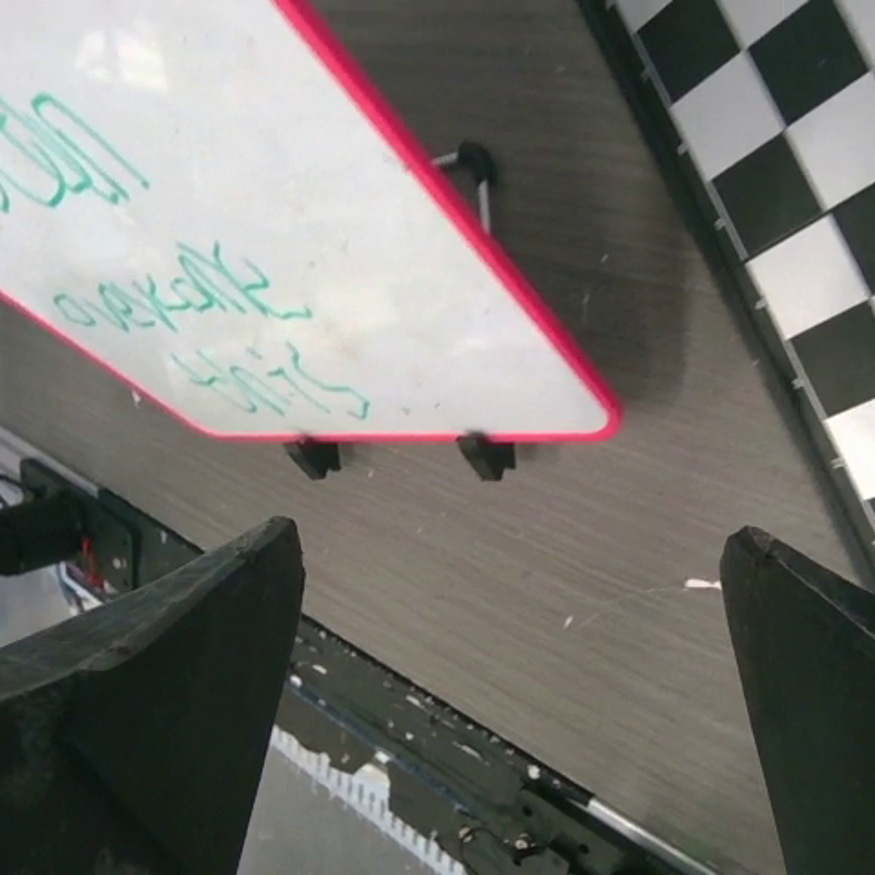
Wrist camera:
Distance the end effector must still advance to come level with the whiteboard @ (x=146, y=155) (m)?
Roughly 0.183 m ahead of the tips.
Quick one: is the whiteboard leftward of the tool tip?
Yes
